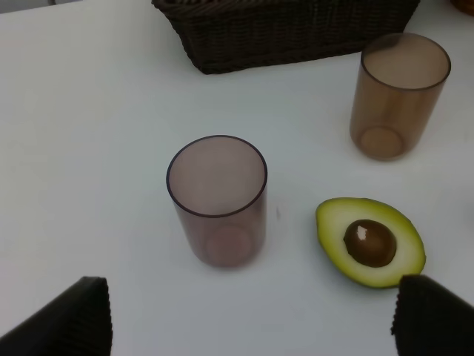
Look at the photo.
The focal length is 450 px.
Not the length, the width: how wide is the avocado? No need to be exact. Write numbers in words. eight centimetres
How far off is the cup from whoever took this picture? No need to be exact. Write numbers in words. forty centimetres
